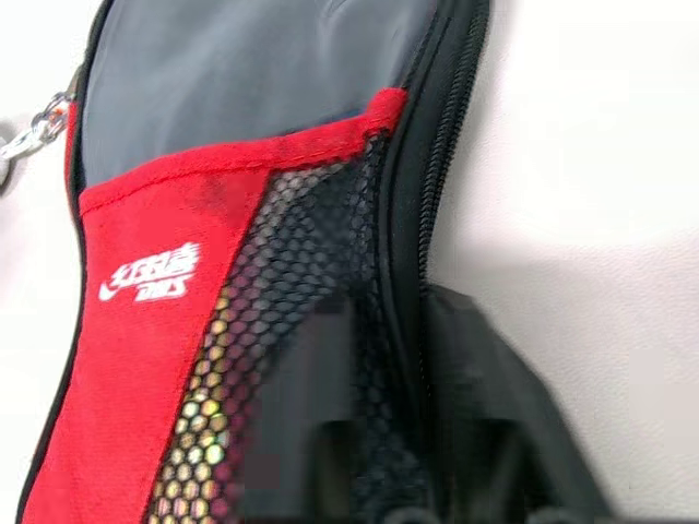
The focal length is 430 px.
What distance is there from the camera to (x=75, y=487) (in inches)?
4.48

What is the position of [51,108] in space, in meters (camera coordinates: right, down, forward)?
(-0.181, -0.095, 0.263)

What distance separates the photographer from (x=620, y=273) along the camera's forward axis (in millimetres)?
97

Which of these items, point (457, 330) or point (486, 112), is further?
point (486, 112)

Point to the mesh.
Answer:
(236, 361)

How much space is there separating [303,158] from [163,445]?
7.9cm

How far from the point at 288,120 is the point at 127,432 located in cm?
9.4

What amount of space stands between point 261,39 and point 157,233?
0.070m

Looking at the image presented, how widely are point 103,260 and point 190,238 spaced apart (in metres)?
0.037

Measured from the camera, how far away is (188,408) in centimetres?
10.2

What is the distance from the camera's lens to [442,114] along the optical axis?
10.2cm

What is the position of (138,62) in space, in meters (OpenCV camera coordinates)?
(-0.083, -0.080, 0.173)

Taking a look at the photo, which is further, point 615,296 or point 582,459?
point 615,296

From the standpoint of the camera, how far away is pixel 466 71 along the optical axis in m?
0.106

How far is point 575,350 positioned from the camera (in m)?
0.096

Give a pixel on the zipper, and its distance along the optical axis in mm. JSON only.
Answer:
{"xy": [438, 142], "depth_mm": 100}

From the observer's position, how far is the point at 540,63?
0.121m

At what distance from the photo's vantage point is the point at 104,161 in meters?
0.159

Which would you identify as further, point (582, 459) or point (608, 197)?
point (608, 197)
